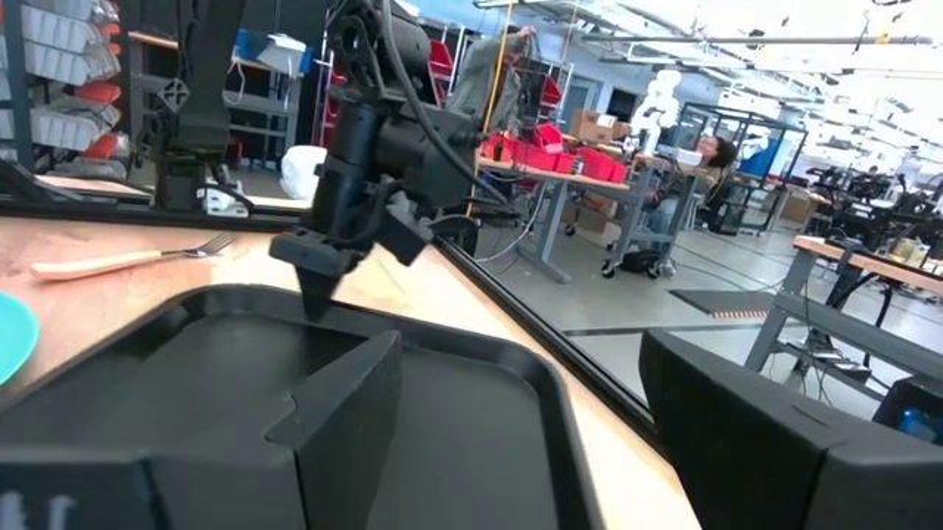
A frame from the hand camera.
Question: What's the distance from the claw tips to the plate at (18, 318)?
(A) 246 mm (B) 1000 mm (C) 627 mm (D) 393 mm
Answer: (D) 393 mm

